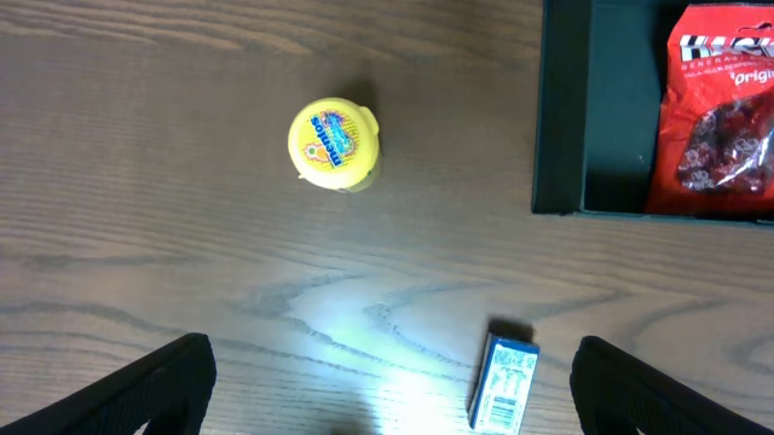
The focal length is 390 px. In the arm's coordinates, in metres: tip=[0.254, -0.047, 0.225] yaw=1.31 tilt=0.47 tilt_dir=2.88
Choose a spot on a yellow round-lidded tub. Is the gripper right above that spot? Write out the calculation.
Yellow round-lidded tub: pixel (334, 128)
Spot straight below the gripper: (386, 261)
Error right in the picture ~ -0.033 m
Error up in the picture ~ 0.089 m
Picture right, in the arm's axes = (cos(yaw), sin(yaw)) = (cos(1.31), sin(1.31)) = (0.258, 0.966)
Picture up, in the arm's axes = (-sin(yaw), cos(yaw)) = (-0.966, 0.258)
Move = error right * picture right + error up * picture up = -0.033 * (0.258, 0.966) + 0.089 * (-0.966, 0.258) = (-0.094, -0.009) m
Target = tip + move = (0.254, -0.047) + (-0.094, -0.009) = (0.160, -0.056) m
Length of the move = sqrt((-0.094)**2 + (-0.009)**2) = 0.094 m
Lined up (within 0.02 m)? 0.094 >= 0.02, so no
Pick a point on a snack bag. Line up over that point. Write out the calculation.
Snack bag: pixel (714, 175)
Spot straight below the gripper: (386, 261)
Error right in the picture ~ 0.239 m
Error up in the picture ~ 0.070 m
Picture right, in the arm's axes = (cos(yaw), sin(yaw)) = (cos(1.31), sin(1.31)) = (0.258, 0.966)
Picture up, in the arm's axes = (-sin(yaw), cos(yaw)) = (-0.966, 0.258)
Move = error right * picture right + error up * picture up = 0.239 * (0.258, 0.966) + 0.070 * (-0.966, 0.258) = (-0.006, 0.249) m
Target = tip + move = (0.254, -0.047) + (-0.006, 0.249) = (0.248, 0.202) m
Length of the move = sqrt((-0.006)**2 + 0.249**2) = 0.249 m
Already lined up (within 0.02 m)? 0.249 >= 0.02, so no
